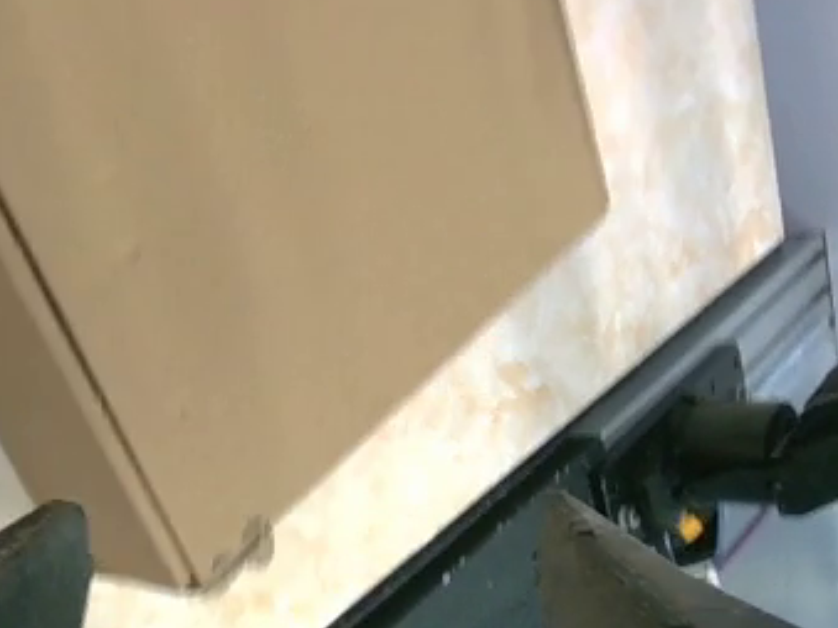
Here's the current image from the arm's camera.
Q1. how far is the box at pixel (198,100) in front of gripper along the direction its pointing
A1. Approximately 0.142 metres

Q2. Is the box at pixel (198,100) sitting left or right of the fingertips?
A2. Left

